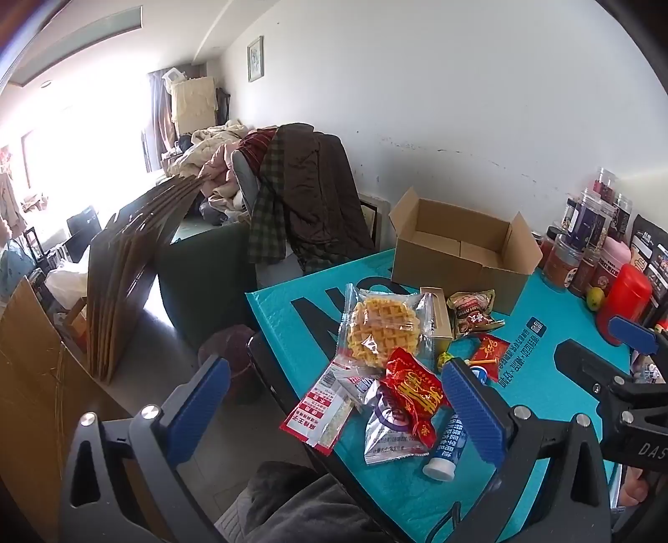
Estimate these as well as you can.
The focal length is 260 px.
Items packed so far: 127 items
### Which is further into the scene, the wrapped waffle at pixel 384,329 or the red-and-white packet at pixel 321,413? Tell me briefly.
The wrapped waffle, by depth.

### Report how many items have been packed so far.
127 items

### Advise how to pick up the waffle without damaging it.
Grip the wrapper lightly; don't squeeze.

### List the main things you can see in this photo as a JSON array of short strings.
["open cardboard box", "wrapped waffle", "snack packets", "blue-and-white tube", "jars", "turquoise table cover", "flattened cardboard", "clothes on a chair", "framed picture", "gripper jaws with blue pads"]

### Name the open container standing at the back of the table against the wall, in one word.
Box

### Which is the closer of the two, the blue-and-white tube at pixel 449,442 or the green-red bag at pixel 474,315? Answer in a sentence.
That would be the blue-and-white tube.

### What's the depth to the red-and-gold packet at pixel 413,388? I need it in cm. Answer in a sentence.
That's 23.5 centimeters.

